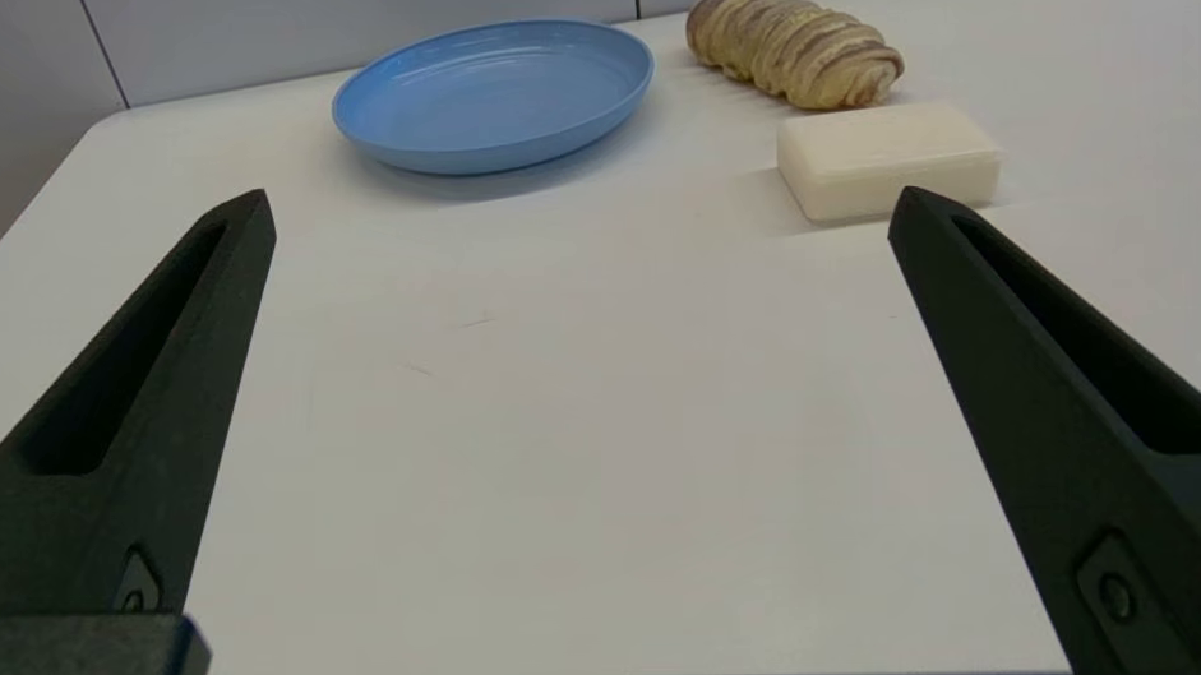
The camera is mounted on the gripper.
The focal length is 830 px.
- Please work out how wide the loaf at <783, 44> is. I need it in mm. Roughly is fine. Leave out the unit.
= 59
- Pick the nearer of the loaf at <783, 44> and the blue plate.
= loaf
